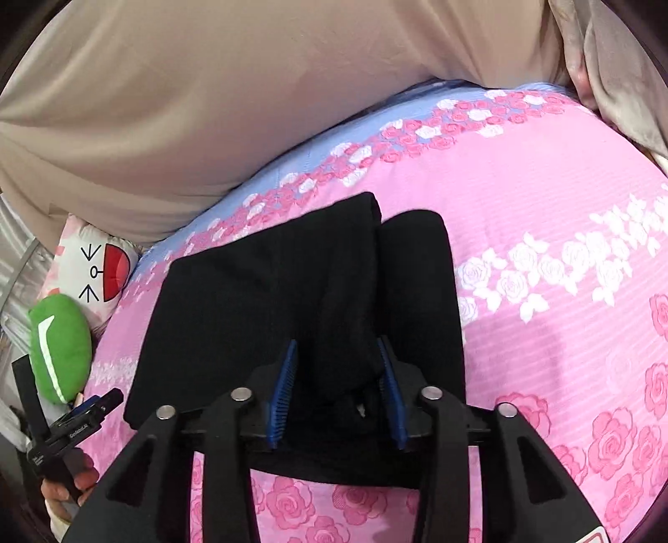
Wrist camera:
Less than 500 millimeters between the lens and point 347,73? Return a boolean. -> true
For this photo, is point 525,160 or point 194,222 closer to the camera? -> point 525,160
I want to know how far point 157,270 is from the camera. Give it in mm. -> 518
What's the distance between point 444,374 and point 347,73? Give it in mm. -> 404
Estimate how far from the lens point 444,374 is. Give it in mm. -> 113
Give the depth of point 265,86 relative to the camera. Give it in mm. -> 303
